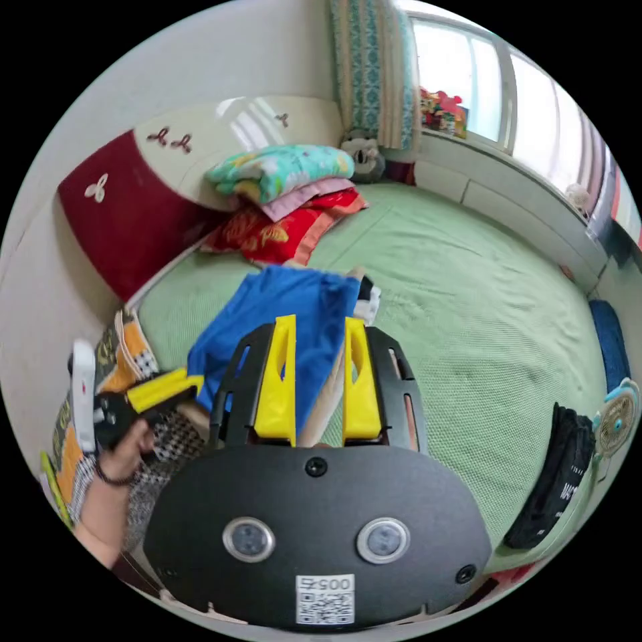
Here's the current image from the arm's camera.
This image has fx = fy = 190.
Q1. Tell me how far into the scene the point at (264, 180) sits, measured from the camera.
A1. Approx. 17 inches

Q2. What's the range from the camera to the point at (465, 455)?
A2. Approx. 10 inches

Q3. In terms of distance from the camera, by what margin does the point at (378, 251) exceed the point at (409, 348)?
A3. Approx. 8 inches

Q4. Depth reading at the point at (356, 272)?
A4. Approx. 13 inches

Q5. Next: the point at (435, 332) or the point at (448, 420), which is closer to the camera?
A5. The point at (448, 420)

